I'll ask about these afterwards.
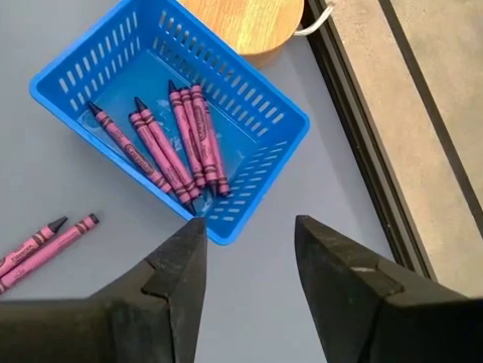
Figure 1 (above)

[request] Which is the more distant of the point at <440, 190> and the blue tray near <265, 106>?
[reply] point at <440, 190>
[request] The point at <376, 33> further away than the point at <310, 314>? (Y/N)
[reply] Y
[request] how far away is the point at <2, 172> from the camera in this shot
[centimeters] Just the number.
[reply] 21.4
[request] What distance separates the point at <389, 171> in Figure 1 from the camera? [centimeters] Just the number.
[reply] 31.1
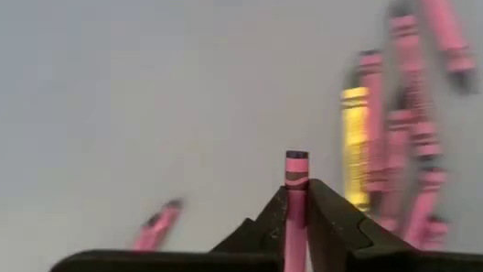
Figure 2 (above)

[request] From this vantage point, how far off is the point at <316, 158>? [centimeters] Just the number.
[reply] 17.9
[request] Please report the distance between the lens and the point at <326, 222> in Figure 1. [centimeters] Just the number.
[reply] 29.7
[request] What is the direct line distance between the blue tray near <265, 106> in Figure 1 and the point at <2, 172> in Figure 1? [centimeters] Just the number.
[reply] 19.3
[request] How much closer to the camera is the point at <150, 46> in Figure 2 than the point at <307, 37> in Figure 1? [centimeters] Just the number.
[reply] 7.7
